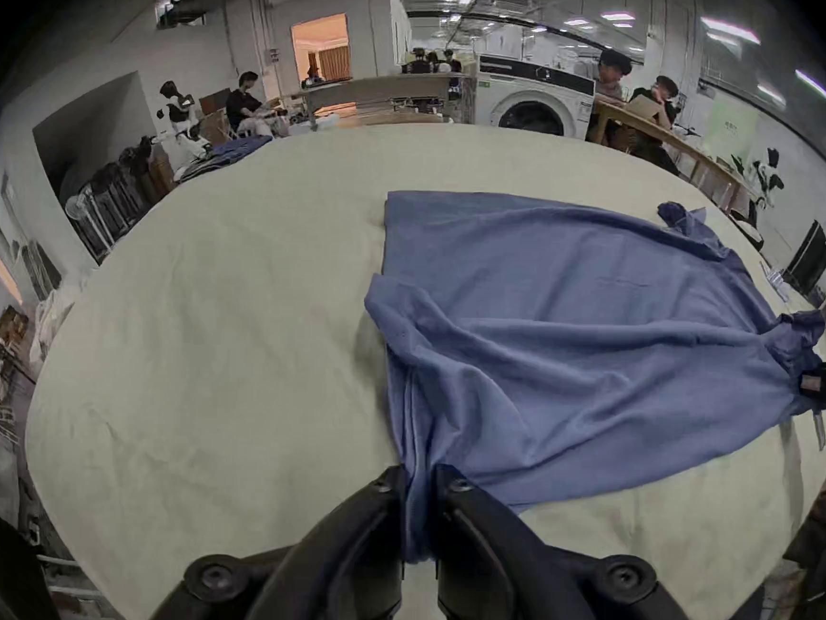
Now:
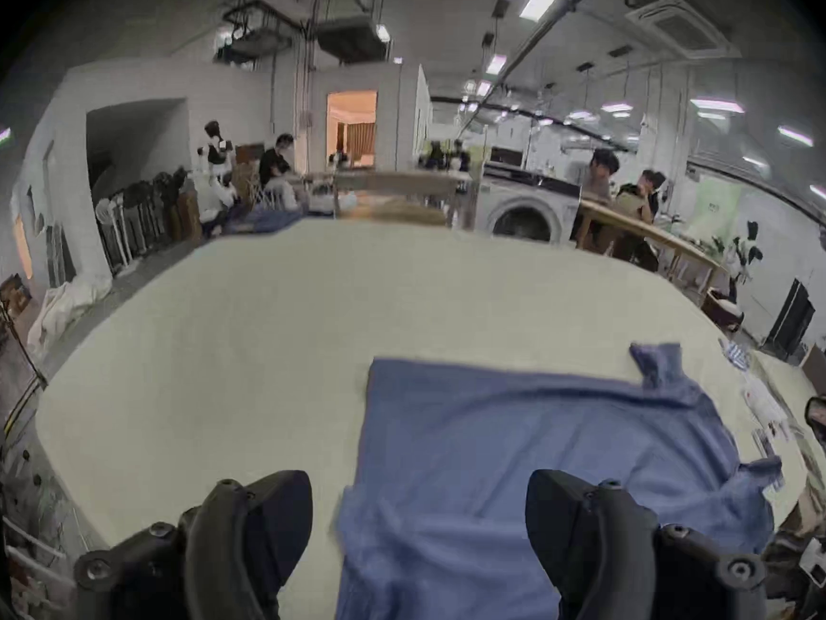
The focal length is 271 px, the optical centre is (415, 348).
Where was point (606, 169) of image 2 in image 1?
[617, 71]
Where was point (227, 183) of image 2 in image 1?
[195, 136]
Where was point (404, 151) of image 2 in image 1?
[385, 67]
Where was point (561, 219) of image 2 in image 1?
[575, 116]
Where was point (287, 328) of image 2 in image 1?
[242, 255]
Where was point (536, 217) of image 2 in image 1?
[545, 116]
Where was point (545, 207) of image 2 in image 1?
[556, 103]
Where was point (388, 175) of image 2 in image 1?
[369, 80]
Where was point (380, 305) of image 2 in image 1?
[369, 202]
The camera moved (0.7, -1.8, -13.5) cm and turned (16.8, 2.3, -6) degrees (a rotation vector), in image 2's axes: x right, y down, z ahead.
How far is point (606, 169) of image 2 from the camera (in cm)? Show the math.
Match in image 1: (617, 71)
Lens distortion: too large to triangulate
Estimated depth ≈ 153.3 cm
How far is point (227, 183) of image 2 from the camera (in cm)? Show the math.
Match in image 1: (195, 136)
Lens distortion: too large to triangulate
Estimated depth ≈ 252.1 cm
